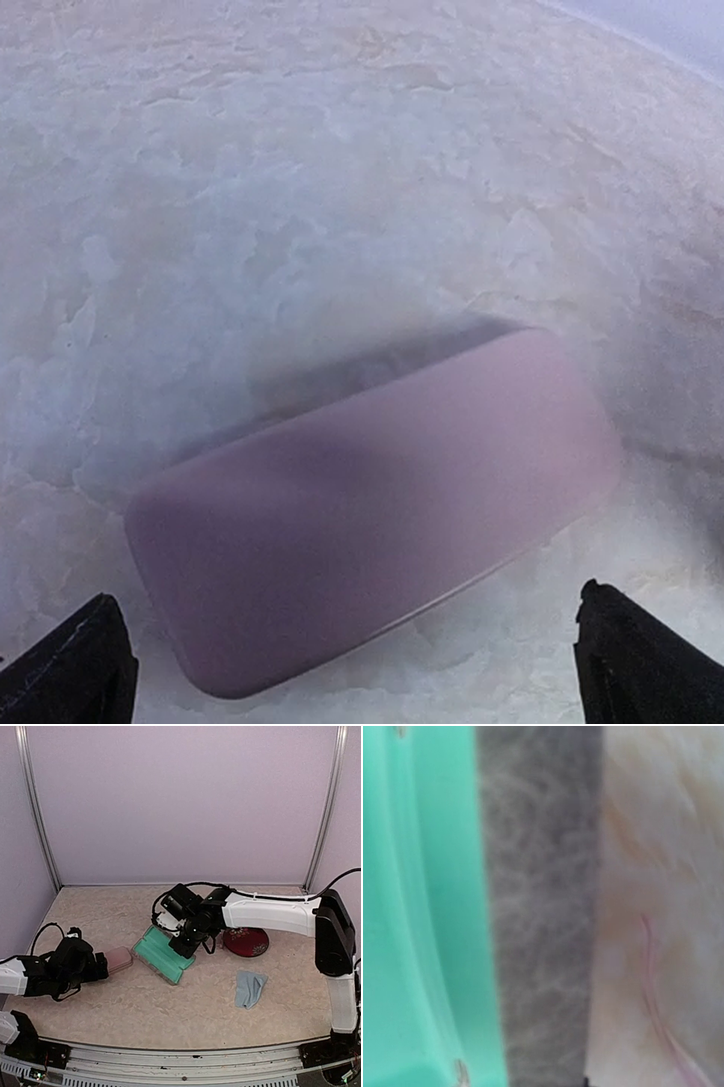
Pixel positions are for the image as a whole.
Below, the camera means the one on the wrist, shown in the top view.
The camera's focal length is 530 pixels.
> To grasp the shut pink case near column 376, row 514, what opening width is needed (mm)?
66 mm.
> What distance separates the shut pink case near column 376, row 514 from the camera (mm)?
147 mm.
